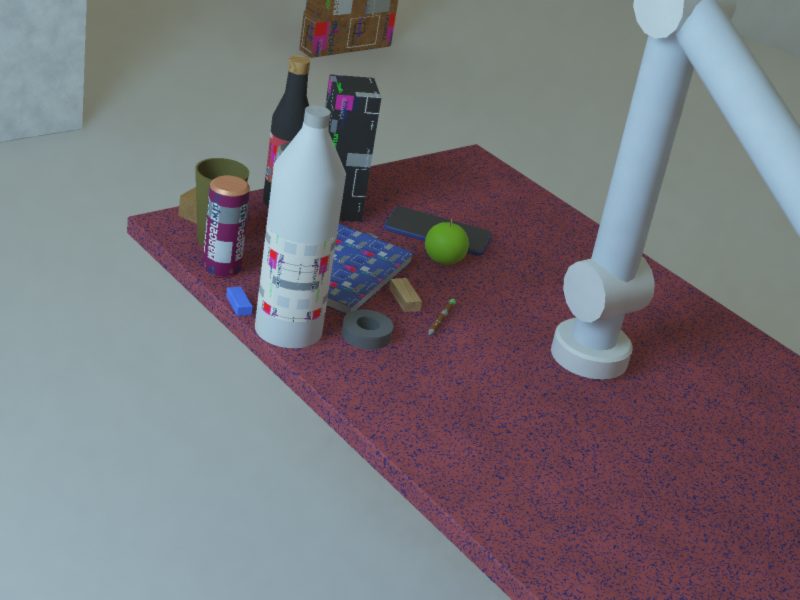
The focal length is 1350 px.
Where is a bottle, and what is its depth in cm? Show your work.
Pixel: (300, 236)
Edges: (267, 221), (336, 231)
Apparent size = √((336 − 267)² + (231 − 221)²) = 70 px
Physical size ≈ 8.4 cm
Depth = focal length × physical size ÷ apparent size = 1350 × 8.4 ÷ 70 = 162.0 cm
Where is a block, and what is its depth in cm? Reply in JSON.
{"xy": [239, 301], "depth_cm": 176.5}
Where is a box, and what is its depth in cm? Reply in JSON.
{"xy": [353, 135], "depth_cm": 195.2}
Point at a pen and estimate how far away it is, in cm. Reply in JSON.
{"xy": [441, 317], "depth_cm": 182.2}
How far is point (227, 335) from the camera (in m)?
2.90
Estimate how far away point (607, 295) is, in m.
1.70
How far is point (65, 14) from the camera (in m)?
3.41
